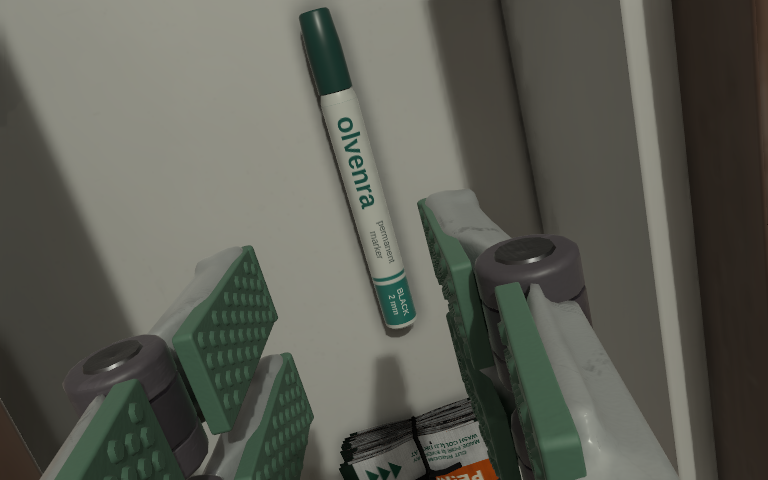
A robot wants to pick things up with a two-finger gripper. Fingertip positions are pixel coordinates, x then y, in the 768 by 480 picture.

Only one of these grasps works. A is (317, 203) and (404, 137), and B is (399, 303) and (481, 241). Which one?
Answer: A

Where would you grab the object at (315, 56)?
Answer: [[322, 188], [401, 167]]

